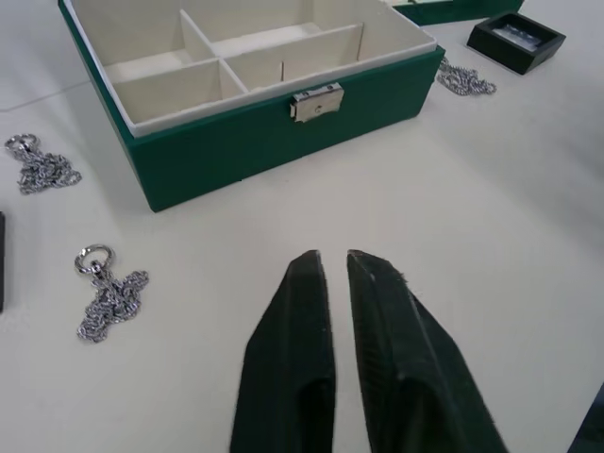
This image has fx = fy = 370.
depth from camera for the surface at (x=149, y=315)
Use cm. 19.9
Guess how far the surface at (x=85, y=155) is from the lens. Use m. 0.257
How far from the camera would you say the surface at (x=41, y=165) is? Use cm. 24.2
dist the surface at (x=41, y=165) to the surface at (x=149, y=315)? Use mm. 133
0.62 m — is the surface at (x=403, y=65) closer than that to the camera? Yep
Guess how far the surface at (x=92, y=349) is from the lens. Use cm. 18.9
